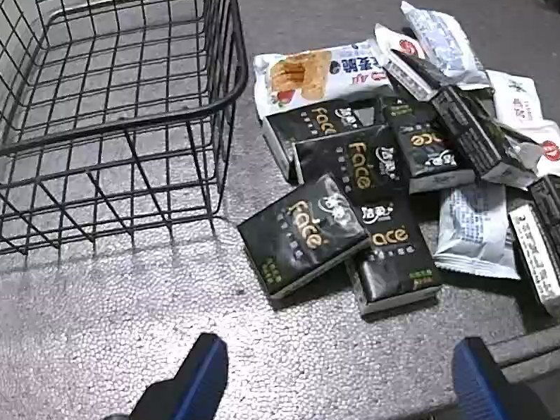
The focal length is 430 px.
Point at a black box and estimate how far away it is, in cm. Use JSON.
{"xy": [313, 227], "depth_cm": 24.8}
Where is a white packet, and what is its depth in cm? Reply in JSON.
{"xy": [473, 236], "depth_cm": 26.4}
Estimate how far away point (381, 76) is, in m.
0.352
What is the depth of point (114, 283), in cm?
25.0
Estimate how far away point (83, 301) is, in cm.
24.0
